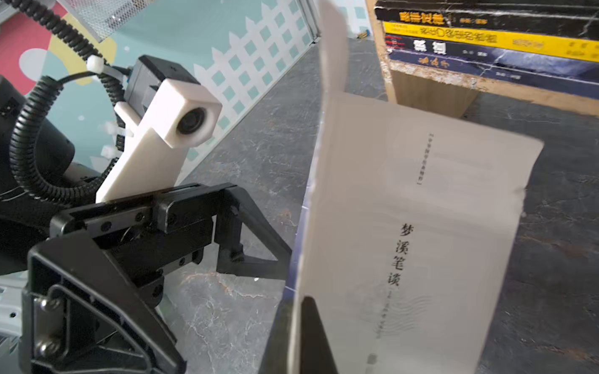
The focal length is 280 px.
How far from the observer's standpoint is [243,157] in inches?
25.24

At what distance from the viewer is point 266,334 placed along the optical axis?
1.363ft

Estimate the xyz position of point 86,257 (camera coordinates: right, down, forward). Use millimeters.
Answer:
(-95, 29, 128)

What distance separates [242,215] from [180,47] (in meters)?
0.58

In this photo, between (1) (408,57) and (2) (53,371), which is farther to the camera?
(1) (408,57)

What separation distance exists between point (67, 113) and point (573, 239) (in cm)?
83.0

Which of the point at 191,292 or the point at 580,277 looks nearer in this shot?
the point at 580,277

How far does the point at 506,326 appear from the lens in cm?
31.6

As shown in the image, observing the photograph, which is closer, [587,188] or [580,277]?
[580,277]

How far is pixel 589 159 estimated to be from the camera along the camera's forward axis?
1.170ft

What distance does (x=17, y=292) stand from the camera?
351mm

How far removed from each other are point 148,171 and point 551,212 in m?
0.44

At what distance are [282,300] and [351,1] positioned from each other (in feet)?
2.50

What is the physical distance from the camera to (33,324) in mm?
129

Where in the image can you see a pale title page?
[405, 243]

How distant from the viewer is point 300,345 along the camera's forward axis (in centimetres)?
7.7

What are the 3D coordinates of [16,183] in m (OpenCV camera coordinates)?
(-0.175, -0.003, 0.174)

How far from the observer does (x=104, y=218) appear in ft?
0.52
